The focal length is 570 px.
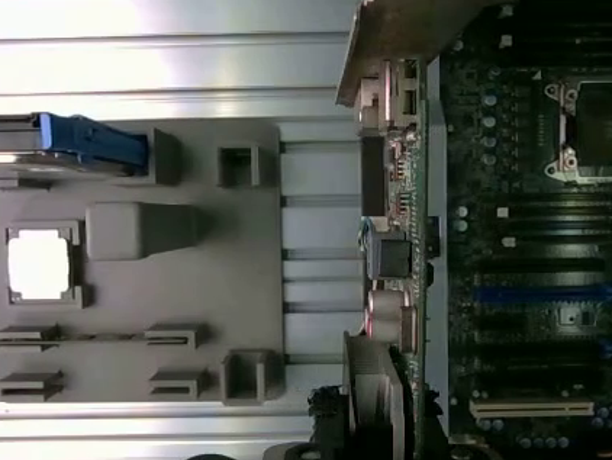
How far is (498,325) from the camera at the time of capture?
1.322 ft

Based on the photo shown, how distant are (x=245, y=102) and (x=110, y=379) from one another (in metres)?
0.231

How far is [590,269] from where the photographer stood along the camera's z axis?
1.296 ft

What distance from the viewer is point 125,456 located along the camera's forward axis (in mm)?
444

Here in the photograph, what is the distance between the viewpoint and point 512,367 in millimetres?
403

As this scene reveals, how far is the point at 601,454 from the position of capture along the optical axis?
14.82 inches

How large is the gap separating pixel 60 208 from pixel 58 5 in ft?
0.492

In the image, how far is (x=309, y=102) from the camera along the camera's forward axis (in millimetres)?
423

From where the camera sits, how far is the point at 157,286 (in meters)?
0.432

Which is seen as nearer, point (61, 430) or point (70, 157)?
point (70, 157)

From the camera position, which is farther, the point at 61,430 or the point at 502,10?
the point at 61,430

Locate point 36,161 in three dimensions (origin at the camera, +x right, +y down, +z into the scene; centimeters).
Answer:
(-13.6, -3.4, 29.9)

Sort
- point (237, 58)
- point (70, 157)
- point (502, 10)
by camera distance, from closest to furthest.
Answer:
1. point (70, 157)
2. point (502, 10)
3. point (237, 58)

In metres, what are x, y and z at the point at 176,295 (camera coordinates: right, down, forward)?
(-0.096, 0.049, 0.431)

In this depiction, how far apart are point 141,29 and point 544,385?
1.291 ft

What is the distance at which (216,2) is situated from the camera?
0.425m

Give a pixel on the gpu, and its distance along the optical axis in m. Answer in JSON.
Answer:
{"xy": [392, 253], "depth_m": 0.141}

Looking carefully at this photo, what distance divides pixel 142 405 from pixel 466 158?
0.305m
